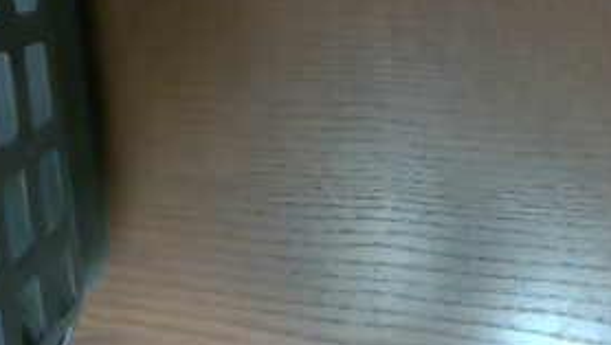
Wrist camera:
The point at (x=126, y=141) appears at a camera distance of 30.7 cm.
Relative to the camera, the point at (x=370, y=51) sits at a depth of 26.9 cm.
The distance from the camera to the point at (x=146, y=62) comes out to 29.4 cm.
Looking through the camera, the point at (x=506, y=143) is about 26.5 cm away.
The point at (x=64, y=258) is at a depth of 27.2 cm.
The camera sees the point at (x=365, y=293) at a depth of 29.9 cm.
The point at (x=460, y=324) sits 29.2 cm from the camera.
